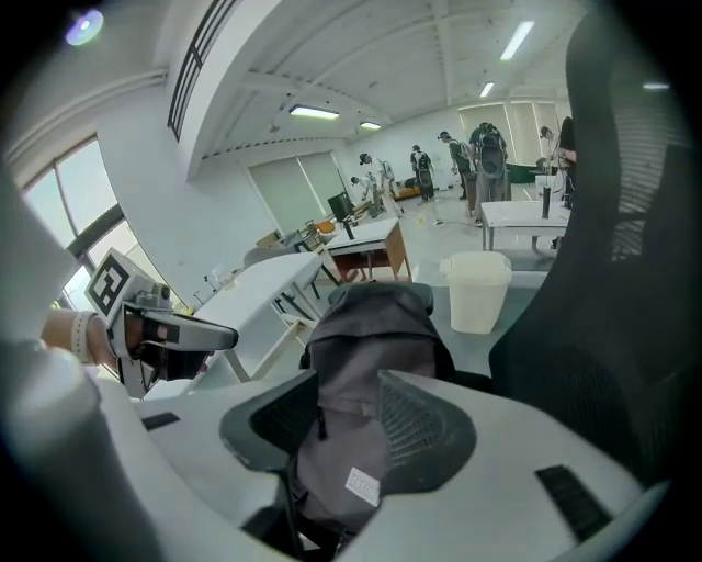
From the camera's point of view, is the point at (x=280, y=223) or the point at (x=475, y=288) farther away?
the point at (x=280, y=223)
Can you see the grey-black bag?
yes
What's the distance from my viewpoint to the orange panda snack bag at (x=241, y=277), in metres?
no orange panda snack bag visible
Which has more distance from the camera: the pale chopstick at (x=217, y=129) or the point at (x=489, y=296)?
no pale chopstick in this image
